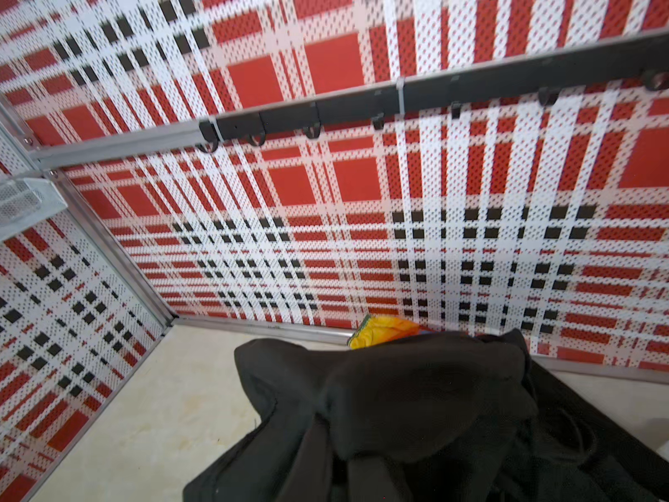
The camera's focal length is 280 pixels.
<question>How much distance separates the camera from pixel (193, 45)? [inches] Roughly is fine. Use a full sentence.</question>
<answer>Seen from the camera, pixel (193, 45) lies at a depth of 15 inches.</answer>
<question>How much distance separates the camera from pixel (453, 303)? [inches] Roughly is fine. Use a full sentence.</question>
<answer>Seen from the camera, pixel (453, 303) lies at a depth of 22 inches.</answer>
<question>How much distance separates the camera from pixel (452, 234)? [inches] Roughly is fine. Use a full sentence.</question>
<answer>Seen from the camera, pixel (452, 234) lies at a depth of 18 inches.</answer>
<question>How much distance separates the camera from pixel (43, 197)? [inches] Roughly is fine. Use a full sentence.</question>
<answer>Seen from the camera, pixel (43, 197) lies at a depth of 21 inches.</answer>
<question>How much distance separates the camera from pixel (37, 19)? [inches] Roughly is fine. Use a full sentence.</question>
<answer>Seen from the camera, pixel (37, 19) lies at a depth of 16 inches.</answer>
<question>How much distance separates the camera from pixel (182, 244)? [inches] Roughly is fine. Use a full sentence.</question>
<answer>Seen from the camera, pixel (182, 244) lies at a depth of 26 inches.</answer>
